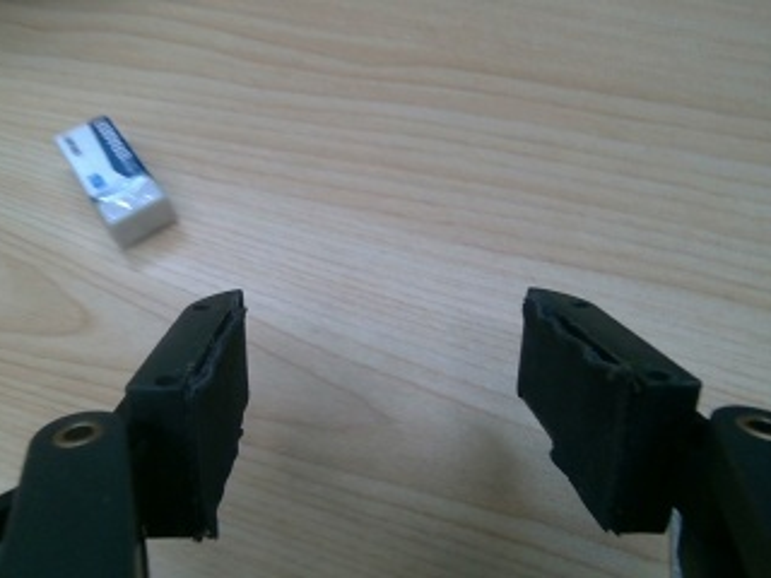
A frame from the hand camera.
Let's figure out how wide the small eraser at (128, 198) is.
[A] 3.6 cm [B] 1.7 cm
[B] 1.7 cm
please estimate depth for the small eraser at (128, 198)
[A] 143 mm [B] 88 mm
[A] 143 mm
